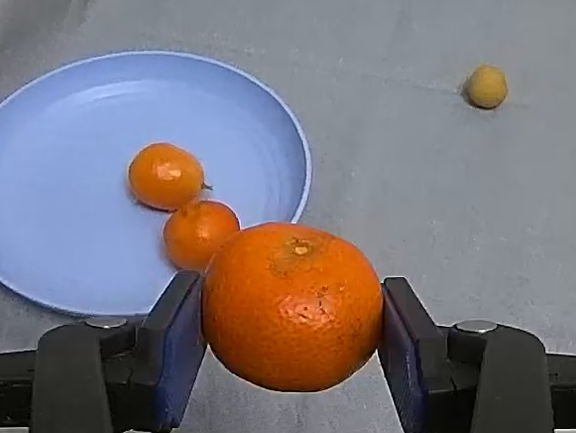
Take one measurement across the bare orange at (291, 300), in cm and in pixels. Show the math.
True size ~ 3.1 cm
Endpoints: (291, 223), (291, 390)
Apparent size = 390 - 223 = 167 px
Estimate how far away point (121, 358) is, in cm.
9.6
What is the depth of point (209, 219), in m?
0.363
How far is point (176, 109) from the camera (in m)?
0.460
